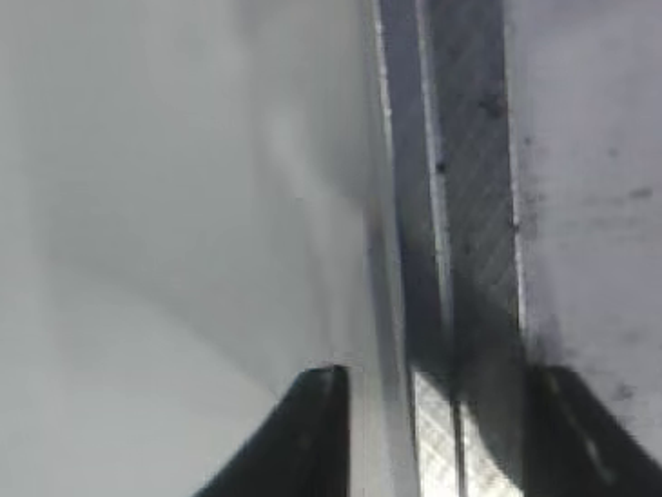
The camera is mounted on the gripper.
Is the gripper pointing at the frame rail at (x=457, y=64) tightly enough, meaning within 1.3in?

Nope.

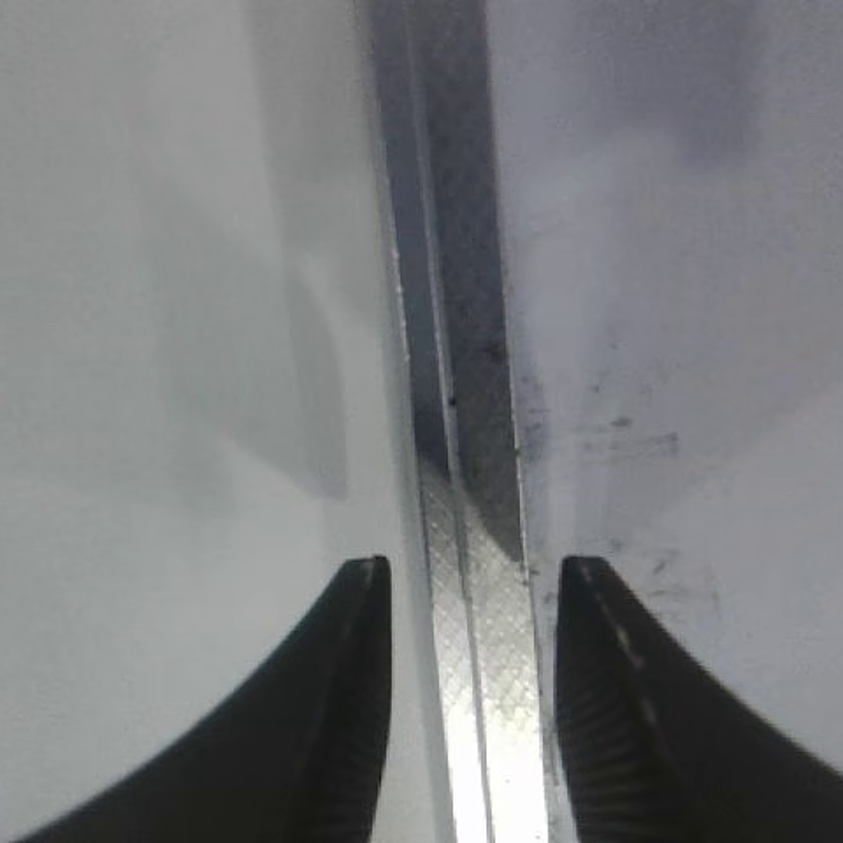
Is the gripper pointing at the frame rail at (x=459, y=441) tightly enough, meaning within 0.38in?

Nope.

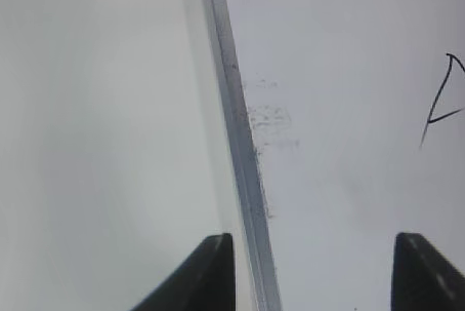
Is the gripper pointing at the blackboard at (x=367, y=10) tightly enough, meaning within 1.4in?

Nope.

